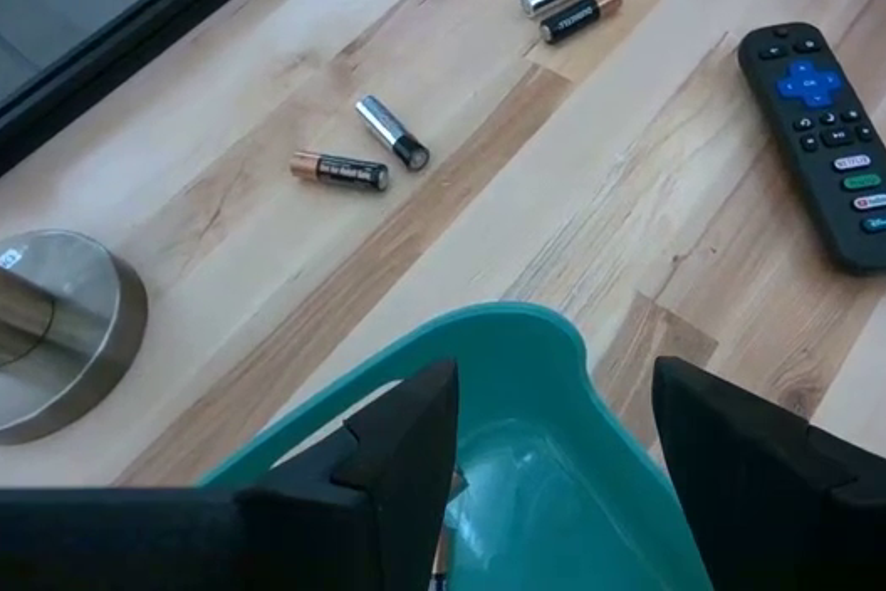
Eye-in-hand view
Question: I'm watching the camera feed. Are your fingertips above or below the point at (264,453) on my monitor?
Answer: The fingertips appear above the point at (264,453) in the picture.

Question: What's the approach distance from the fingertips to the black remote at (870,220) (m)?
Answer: That'd be 0.124 meters.

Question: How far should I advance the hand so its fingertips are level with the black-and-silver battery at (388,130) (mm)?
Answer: Around 191 millimeters to go.

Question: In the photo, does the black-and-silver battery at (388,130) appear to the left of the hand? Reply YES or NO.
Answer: YES

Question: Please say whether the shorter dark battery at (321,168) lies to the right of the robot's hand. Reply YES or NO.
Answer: NO

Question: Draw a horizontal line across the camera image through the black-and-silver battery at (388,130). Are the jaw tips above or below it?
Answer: In the camera image, the jaw tips are below the black-and-silver battery at (388,130).

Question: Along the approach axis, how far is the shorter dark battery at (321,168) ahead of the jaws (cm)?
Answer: Something like 17.7 centimeters.

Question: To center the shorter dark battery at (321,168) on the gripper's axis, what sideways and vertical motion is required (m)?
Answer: Shift 0.101 meters left and 0.022 meters up.

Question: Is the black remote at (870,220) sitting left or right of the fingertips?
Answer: Right, no doubt.

